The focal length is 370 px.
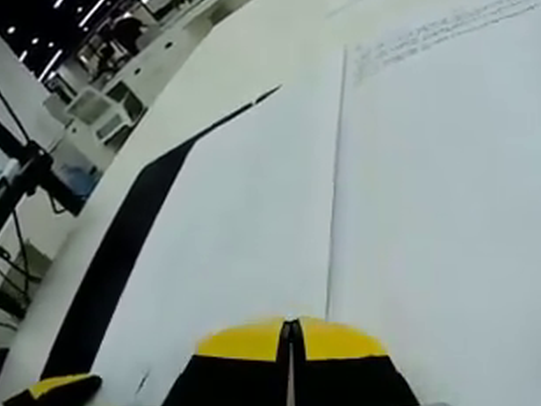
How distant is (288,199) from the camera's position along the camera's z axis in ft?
0.633

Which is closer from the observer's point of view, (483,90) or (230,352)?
(230,352)

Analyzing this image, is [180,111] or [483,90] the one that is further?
[180,111]

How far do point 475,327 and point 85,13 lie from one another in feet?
21.236

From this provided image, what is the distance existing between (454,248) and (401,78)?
121mm

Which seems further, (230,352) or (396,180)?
(396,180)

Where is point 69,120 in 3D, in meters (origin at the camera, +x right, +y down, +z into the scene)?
(-2.096, -0.802, 3.374)

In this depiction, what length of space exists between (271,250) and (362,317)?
0.067m

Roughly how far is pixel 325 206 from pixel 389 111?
0.062m

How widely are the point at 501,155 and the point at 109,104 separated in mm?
3241

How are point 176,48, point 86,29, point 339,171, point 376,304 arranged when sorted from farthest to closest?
point 86,29 → point 176,48 → point 339,171 → point 376,304

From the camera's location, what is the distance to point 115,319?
0.792 ft

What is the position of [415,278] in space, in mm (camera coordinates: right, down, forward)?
(47, 26, 113)

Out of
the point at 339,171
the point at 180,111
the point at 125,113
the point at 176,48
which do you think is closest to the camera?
the point at 339,171

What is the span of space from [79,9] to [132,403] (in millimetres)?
6411

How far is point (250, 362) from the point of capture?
0.284ft

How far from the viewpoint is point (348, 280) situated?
0.132m

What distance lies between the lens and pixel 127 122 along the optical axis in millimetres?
2915

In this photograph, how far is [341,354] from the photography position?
91mm

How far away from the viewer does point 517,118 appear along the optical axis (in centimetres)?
12.0

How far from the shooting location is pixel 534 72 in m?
0.126

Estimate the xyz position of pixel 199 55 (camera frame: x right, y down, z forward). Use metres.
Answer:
(-0.165, -0.333, 0.788)

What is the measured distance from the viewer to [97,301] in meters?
0.282
